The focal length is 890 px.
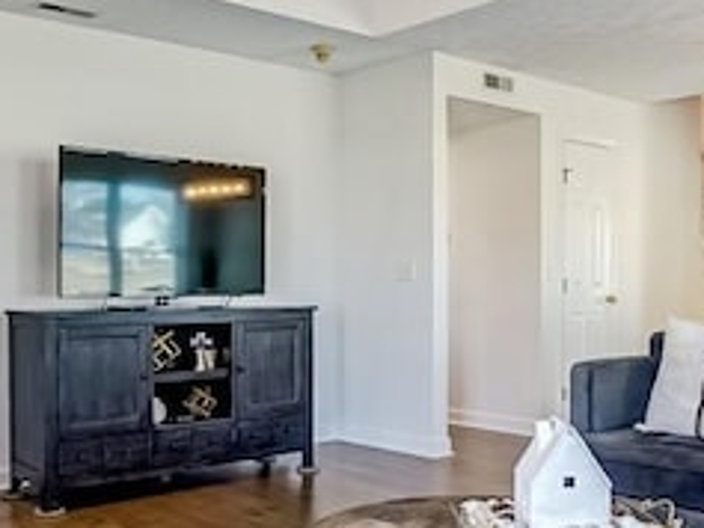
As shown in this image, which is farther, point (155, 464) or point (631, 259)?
point (631, 259)

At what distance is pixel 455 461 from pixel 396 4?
8.59 feet

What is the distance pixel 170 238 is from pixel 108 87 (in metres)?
0.91

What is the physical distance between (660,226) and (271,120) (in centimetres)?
349

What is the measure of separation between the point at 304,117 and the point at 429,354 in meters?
1.73

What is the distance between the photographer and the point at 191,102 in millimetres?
5174

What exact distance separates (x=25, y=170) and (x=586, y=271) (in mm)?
3977

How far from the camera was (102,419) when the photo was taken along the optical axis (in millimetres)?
4190

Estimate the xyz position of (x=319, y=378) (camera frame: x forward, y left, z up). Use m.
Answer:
(5.80, 0.22, -0.75)

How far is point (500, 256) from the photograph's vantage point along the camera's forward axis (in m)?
6.37

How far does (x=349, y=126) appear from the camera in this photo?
5872 mm

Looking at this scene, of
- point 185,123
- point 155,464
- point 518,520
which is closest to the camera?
point 518,520

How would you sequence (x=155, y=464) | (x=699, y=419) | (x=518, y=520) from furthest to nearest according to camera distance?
1. (x=155, y=464)
2. (x=699, y=419)
3. (x=518, y=520)

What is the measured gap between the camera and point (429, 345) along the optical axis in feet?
17.7

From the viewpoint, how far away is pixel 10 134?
175 inches

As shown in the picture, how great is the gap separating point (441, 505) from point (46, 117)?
10.5 feet

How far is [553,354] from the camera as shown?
6229 mm

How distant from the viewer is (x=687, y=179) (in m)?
7.57

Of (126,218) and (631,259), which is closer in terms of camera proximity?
(126,218)

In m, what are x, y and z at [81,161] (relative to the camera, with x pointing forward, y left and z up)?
(4.34, 1.34, 0.51)

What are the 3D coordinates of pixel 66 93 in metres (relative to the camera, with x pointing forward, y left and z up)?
(4.66, 1.52, 0.91)

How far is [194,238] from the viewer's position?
4817mm

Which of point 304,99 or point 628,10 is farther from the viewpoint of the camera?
point 304,99
